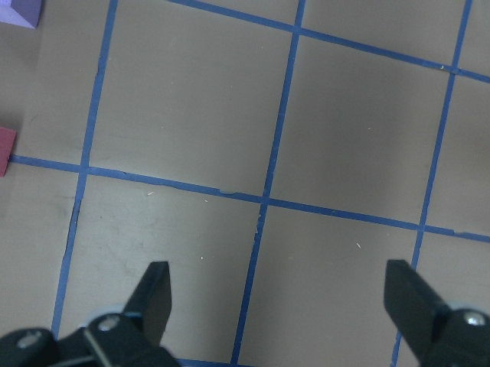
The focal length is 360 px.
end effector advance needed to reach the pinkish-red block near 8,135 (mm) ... 273
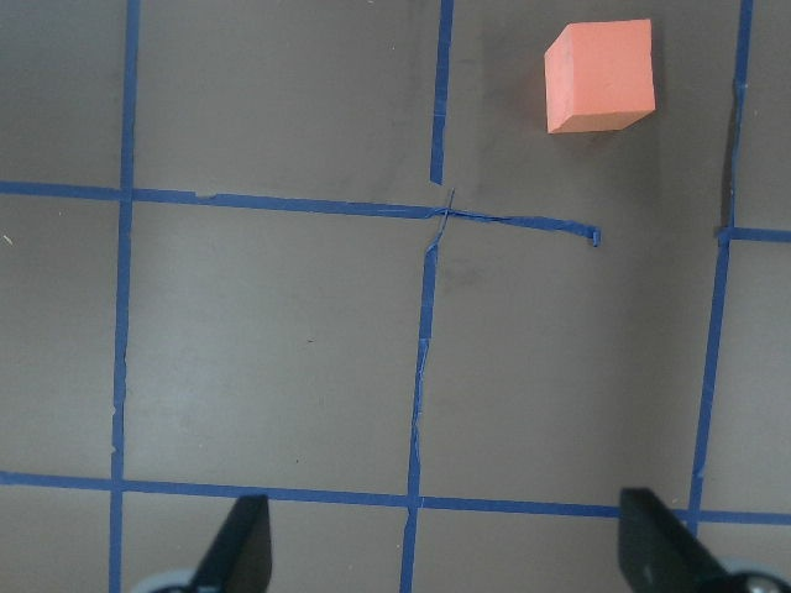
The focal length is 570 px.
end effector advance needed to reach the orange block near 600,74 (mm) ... 257
